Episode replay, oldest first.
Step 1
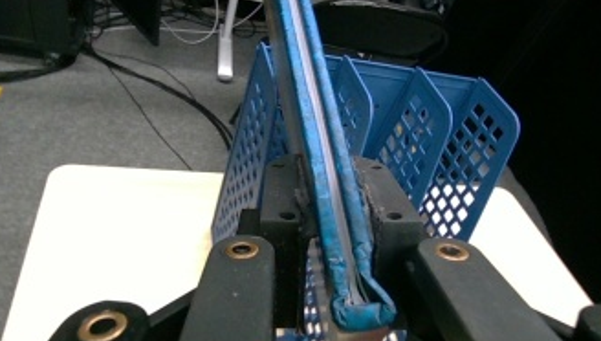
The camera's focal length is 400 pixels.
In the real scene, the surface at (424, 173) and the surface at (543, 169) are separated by 1.37 m, point to point.
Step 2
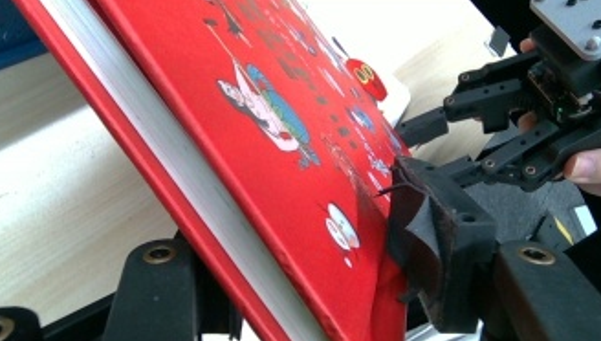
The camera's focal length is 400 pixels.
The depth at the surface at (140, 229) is 0.22 m.
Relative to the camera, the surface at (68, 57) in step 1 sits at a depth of 1.57 m.
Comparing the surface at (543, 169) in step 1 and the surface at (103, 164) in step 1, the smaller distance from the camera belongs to the surface at (103, 164) in step 1.
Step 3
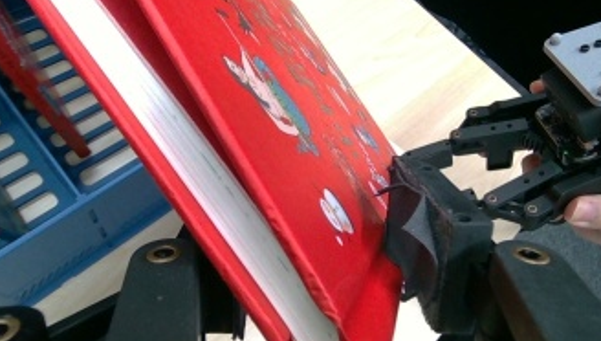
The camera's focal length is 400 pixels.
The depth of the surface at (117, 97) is 0.07 m.
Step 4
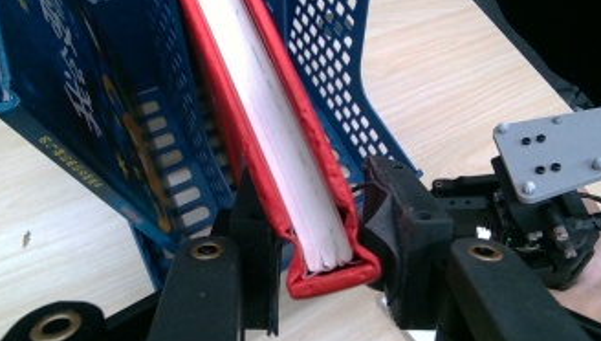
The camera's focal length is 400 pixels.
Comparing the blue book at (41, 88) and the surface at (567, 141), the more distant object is the surface at (567, 141).
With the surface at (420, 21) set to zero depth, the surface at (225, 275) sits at -0.53 m.
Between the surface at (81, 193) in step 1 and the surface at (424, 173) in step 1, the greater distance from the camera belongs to the surface at (81, 193) in step 1.
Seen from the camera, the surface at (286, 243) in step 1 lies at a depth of 0.08 m.
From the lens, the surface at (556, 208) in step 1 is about 1.45 m away.
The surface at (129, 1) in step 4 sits 0.35 m from the camera.
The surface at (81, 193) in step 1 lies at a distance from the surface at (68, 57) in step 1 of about 1.35 m.
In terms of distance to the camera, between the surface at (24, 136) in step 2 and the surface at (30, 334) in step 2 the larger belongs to the surface at (24, 136) in step 2.
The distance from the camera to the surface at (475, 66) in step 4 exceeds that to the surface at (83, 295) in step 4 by 0.22 m.
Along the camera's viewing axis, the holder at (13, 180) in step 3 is 0.33 m out.
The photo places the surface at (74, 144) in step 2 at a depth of 0.22 m.
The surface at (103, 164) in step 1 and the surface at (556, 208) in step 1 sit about 1.59 m from each other.
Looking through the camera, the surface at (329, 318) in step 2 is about 0.07 m away.
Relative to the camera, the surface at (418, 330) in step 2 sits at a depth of 0.28 m.
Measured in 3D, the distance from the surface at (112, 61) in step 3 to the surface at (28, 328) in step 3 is 0.04 m.
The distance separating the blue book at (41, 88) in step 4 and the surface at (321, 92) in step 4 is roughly 0.37 m.
